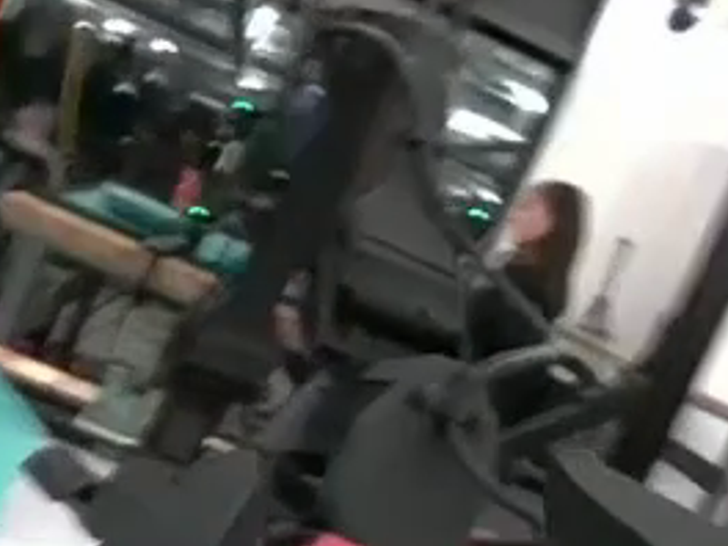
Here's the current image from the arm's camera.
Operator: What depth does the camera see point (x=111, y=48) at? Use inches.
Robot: It's about 174.9 in away.
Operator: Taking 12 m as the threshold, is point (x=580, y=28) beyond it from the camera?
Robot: No.
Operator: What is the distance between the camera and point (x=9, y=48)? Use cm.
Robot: It's roughly 431.1 cm from the lens.
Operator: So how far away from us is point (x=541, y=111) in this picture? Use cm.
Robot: 529.5 cm from the camera.
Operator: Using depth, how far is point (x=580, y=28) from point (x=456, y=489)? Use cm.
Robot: About 524.7 cm apart.
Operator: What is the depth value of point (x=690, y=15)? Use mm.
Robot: Looks like 4919 mm.
